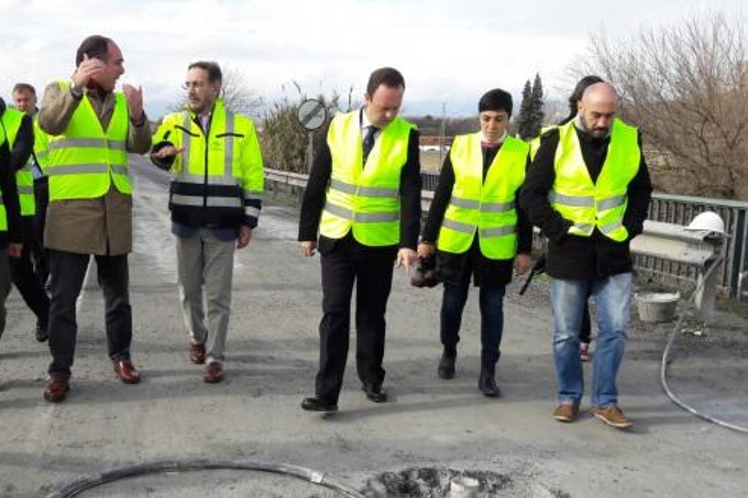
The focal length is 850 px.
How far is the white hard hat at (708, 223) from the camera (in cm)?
771.9
